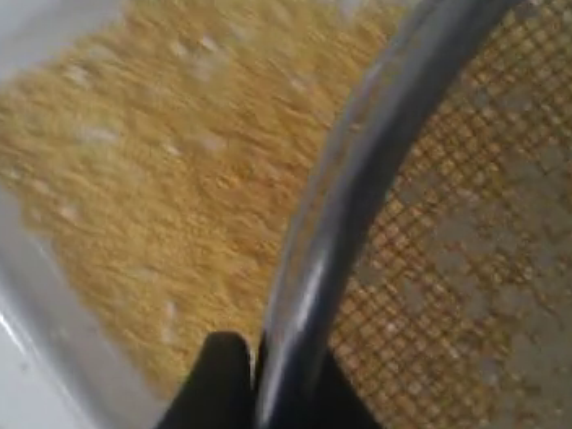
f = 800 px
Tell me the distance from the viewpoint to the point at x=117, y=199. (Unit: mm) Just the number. 202
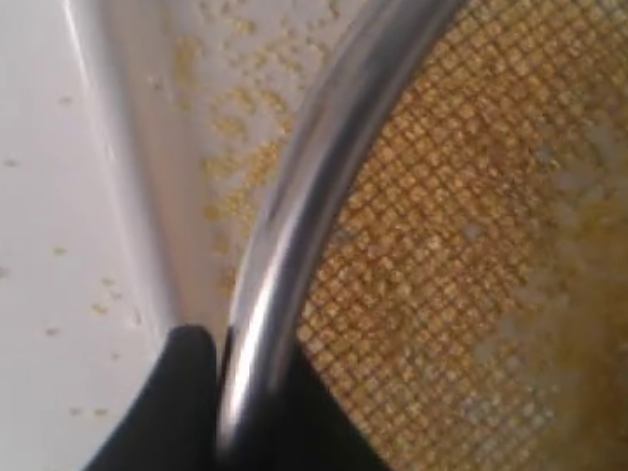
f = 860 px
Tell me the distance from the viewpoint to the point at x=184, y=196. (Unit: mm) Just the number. 184
